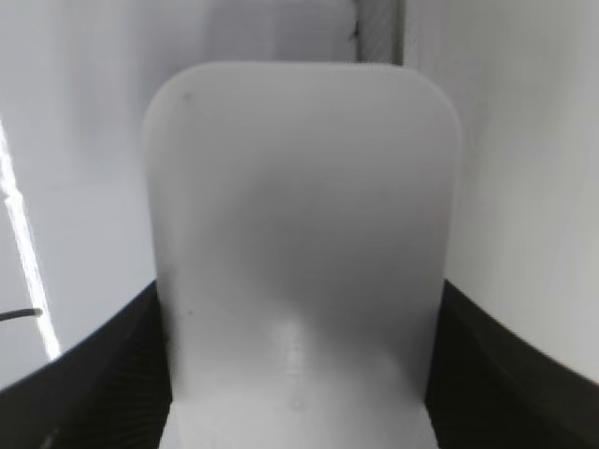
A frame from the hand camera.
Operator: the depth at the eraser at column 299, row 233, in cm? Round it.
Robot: About 10 centimeters
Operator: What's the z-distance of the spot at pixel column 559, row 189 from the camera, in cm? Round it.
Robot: About 17 centimeters
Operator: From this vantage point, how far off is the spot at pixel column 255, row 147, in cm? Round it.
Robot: About 9 centimeters
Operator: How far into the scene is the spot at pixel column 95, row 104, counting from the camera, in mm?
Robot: About 154 millimeters
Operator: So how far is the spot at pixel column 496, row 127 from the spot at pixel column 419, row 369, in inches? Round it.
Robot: About 4 inches
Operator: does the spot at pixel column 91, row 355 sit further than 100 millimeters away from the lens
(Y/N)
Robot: N
